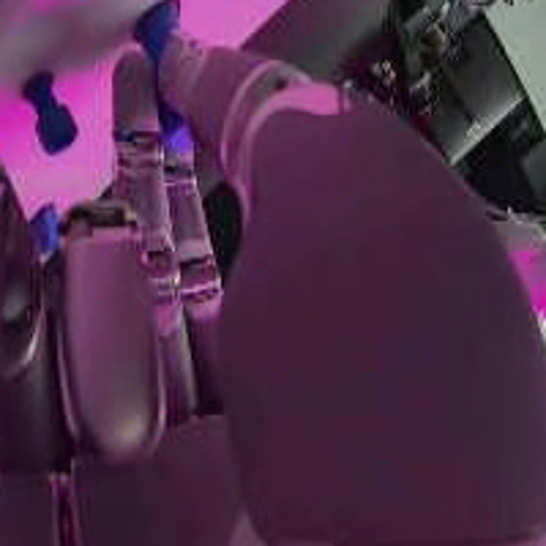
Tell me the distance between the camera and pixel column 58, row 132. Give it in mm. Tell me briefly.
Around 101 mm.

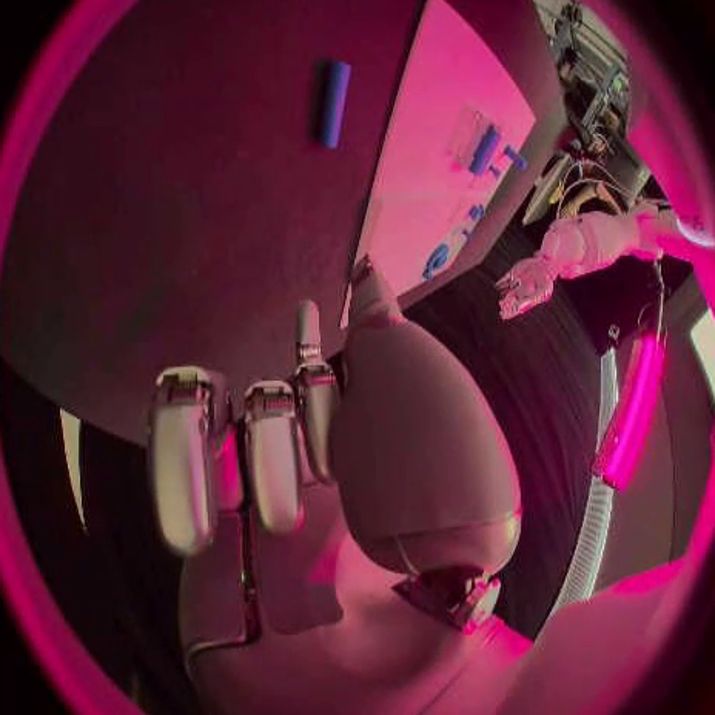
Tell me the distance between the camera and pixel column 318, row 248. Give it in mm. Tell me briefly.
Around 209 mm.

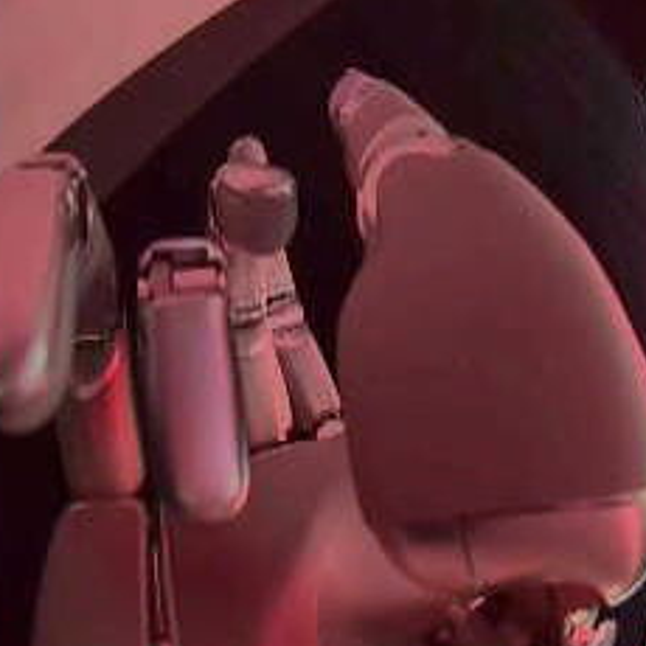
Tell me the distance between the camera and pixel column 178, row 35. Give it in mm. Tell me briefly.
Around 205 mm.

